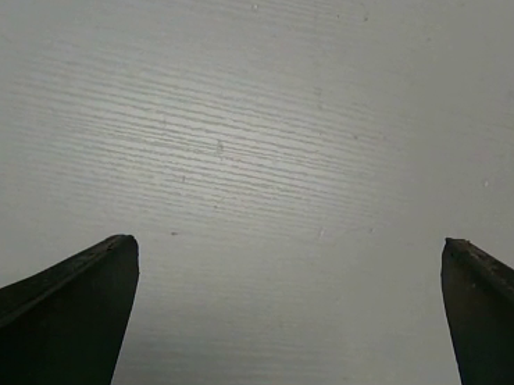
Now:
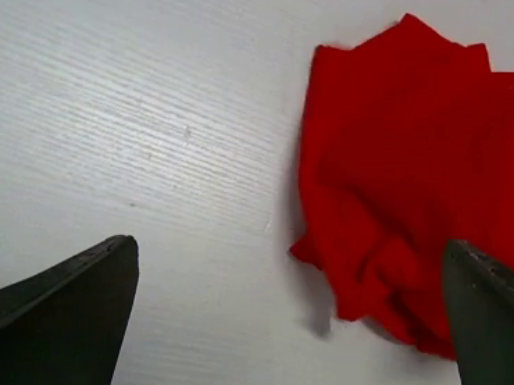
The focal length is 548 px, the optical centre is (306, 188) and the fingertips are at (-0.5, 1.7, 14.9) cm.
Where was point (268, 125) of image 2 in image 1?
[306, 125]
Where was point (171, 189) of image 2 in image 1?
[212, 210]
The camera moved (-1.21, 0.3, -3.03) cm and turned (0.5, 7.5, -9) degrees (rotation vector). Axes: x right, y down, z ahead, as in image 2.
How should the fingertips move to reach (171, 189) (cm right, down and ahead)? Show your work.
In image 1: (212, 210)
Lens distortion: small
With the camera's turn undone = (212, 210) rotated by (-0.5, -7.5, 9) degrees = (133, 194)
Parallax in x = 133 - 171 = -38 px
Pixels from centre = 133 - 306 = -173 px
Depth = (focal length * move right - pixels from centre * move ahead) / parallax = (548 * (-1.21) - (-173) * (-3.03)) / (-38) = (-663.08 - 524.19) / (-38) = -1187.27 / (-38) = 31.2 cm
Right of the camera = (x - centre x) * depth / focal length = (171 - 306) * 31.2 / 548 = -7.7 cm
Down from the camera = (y - centre y) * depth / focal length = (189 - 188) * 31.2 / 548 = 0.1 cm
From the fingertips = (right, down, depth) - fingertips = (-7.7, 0.1, 31.2) - (-0.5, 1.7, 14.9) = (-7.2, -1.6, 16.3) cm
Between the fingers? no
